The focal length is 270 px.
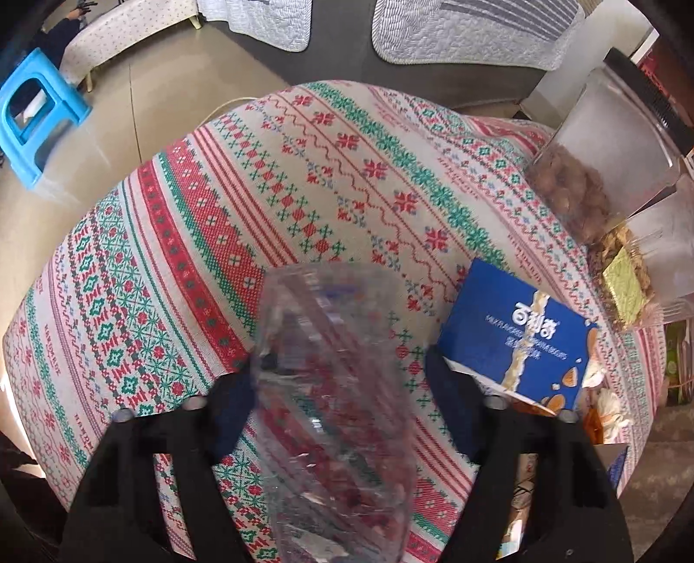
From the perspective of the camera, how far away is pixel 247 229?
0.141 metres

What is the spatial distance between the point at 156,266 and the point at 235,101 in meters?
0.569

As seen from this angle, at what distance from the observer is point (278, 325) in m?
0.122

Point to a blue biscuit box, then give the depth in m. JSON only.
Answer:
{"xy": [518, 336], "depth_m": 0.115}

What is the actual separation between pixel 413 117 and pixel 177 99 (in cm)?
68.7

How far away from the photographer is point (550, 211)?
0.177 meters

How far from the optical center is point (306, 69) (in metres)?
0.374

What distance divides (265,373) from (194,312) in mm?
53

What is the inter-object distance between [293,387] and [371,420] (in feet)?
0.130

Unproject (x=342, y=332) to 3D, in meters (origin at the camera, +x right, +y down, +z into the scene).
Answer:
(-0.002, 0.024, 0.124)

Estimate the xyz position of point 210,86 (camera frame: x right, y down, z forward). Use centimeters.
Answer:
(-36.7, -52.6, 49.9)

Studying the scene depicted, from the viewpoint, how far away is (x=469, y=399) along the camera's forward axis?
7.7cm

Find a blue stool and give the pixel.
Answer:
(37, 117)

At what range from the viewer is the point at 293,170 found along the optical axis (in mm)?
155

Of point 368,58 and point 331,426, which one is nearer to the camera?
point 331,426

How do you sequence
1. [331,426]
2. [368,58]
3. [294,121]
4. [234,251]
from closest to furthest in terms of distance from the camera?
[331,426] → [234,251] → [294,121] → [368,58]

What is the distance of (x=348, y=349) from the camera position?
0.401 feet

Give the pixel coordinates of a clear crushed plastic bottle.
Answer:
(332, 390)

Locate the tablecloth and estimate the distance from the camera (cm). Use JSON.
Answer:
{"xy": [260, 173], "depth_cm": 15.2}

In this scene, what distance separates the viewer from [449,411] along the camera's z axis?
0.083m

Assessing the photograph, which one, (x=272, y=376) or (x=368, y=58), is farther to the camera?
(x=368, y=58)
